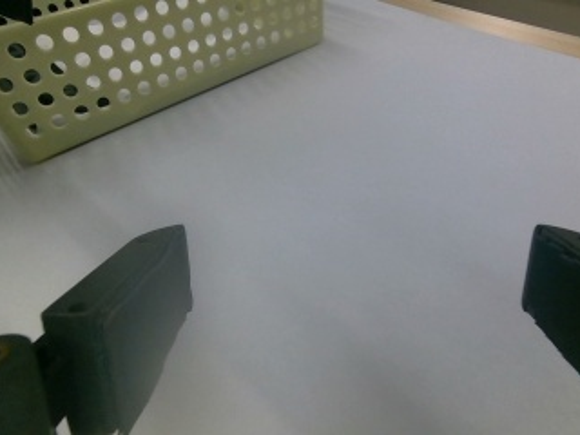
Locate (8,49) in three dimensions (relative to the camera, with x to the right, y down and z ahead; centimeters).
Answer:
(-15.5, -9.3, 23.0)

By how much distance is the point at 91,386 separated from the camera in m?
0.06

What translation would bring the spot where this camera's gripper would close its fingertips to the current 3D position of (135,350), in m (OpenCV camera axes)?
(-0.045, 0.015, -0.039)

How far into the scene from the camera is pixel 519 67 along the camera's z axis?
0.31 metres

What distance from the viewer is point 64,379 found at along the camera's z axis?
0.211ft

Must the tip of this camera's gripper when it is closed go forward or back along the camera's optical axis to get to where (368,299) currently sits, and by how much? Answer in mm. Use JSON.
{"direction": "forward", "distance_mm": 66}

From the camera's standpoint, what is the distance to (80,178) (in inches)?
10.29

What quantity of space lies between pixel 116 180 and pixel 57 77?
0.07 meters

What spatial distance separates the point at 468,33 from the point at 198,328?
0.36 m

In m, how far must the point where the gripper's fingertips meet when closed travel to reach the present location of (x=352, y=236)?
0.10

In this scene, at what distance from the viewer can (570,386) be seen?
0.14 metres

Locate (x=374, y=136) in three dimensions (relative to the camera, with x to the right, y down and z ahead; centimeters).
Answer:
(5.7, -5.5, 26.3)

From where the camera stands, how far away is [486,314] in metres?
0.17

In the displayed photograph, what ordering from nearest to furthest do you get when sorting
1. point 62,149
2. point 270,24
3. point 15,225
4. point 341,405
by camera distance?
point 341,405 < point 15,225 < point 62,149 < point 270,24

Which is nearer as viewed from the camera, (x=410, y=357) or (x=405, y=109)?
(x=410, y=357)

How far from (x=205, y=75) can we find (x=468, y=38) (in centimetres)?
24.4

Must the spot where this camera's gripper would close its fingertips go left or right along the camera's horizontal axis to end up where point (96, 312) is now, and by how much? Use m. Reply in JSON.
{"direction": "left", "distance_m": 0.048}

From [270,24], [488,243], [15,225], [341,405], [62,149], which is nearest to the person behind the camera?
[341,405]

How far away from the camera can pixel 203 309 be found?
185 mm

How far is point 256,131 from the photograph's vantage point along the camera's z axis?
28.0cm

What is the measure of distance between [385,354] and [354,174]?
4.50 inches

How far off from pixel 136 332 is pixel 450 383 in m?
0.12

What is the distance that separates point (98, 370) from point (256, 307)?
0.396 ft

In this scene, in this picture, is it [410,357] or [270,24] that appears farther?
[270,24]

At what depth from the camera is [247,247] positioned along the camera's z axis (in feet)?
0.68

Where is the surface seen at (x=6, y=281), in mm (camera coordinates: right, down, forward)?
(-142, 32, 209)

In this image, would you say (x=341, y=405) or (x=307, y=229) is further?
(x=307, y=229)
